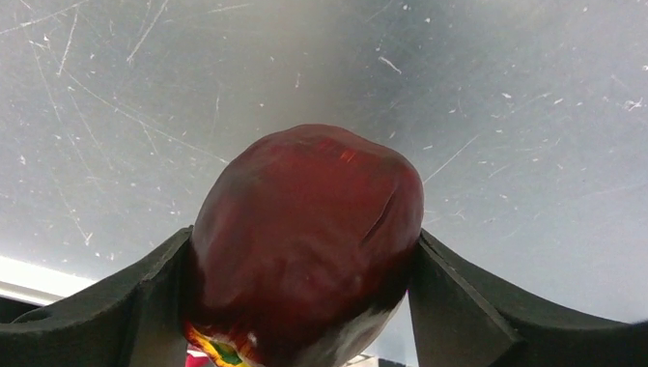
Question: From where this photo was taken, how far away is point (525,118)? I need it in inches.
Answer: 5.9in

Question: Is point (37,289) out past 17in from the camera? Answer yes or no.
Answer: no

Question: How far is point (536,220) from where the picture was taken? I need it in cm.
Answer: 20.2cm

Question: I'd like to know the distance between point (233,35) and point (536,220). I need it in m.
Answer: 0.162m

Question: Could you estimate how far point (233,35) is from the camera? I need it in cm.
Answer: 12.7cm

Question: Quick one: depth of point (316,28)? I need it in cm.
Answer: 12.5cm

